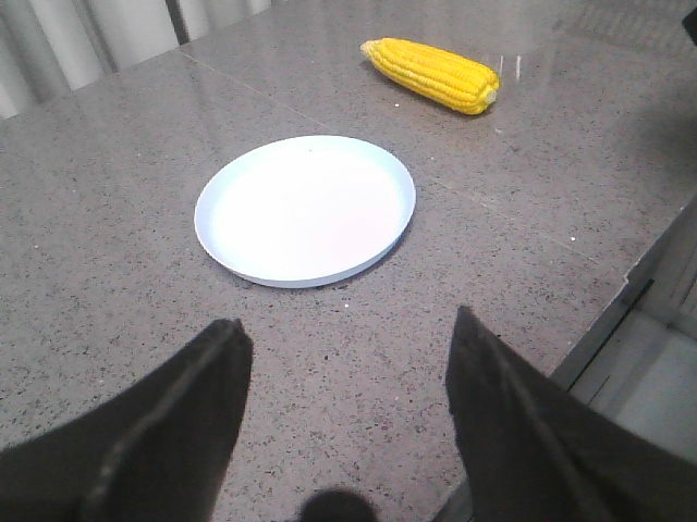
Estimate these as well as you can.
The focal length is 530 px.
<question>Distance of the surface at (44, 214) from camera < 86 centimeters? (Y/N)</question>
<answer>Y</answer>
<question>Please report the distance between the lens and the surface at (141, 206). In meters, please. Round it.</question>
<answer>0.49</answer>
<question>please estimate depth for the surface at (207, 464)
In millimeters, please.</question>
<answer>94</answer>
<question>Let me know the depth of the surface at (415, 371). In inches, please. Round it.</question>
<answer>13</answer>
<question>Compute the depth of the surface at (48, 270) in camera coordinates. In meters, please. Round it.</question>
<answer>0.44</answer>
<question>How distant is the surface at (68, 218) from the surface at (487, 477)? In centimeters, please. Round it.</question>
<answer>48</answer>
